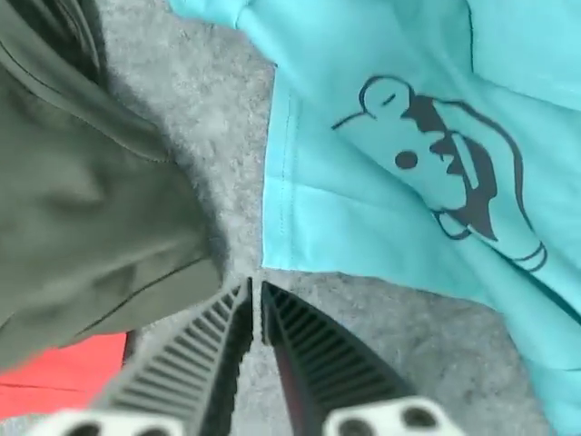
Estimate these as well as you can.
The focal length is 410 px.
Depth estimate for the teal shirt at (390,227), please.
Its depth is about 22.9 cm.
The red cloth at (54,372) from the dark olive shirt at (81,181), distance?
Around 11.1 cm.
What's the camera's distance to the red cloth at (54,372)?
Depth: 22.4 cm.
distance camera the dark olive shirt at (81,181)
It's about 19.3 cm away.
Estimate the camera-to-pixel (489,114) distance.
Pixel (489,114) sits about 21.5 cm away.
